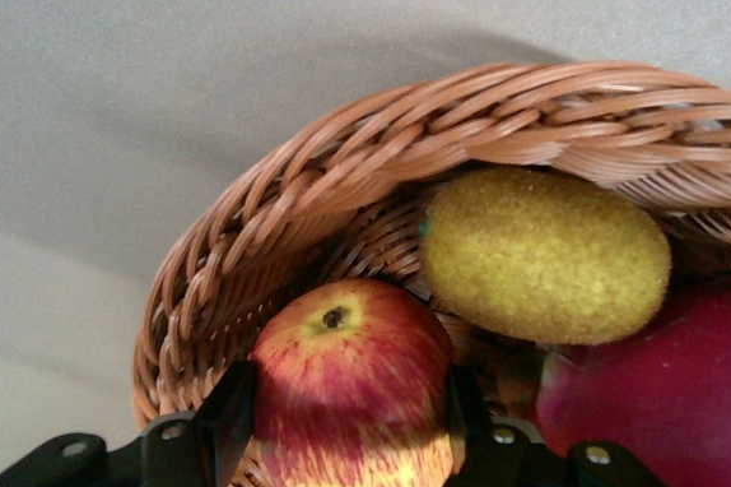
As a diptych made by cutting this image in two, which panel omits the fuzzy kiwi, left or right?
Left.
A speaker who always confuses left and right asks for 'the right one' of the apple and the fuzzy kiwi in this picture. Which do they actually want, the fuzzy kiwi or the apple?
The apple.
